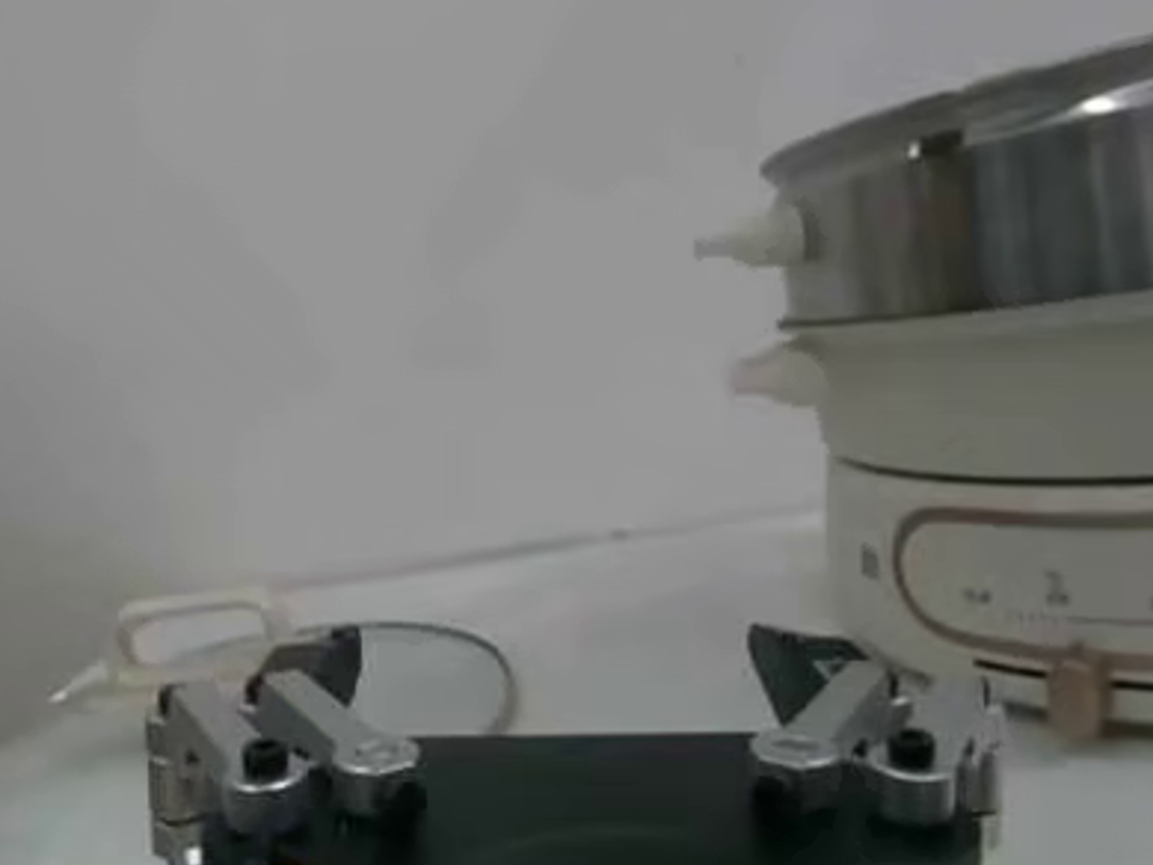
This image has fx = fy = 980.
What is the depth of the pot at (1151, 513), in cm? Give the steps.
Physical size ≈ 21.1 cm
Edges: (1071, 57), (1087, 738)
Apparent size = √((1087 − 1071)² + (738 − 57)²) = 681 px
Distance from the camera = focal length × physical size / apparent size = 980 × 21.1 / 681 = 30.4 cm
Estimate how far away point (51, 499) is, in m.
0.75
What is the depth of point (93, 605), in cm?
75.9
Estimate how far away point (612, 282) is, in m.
0.71
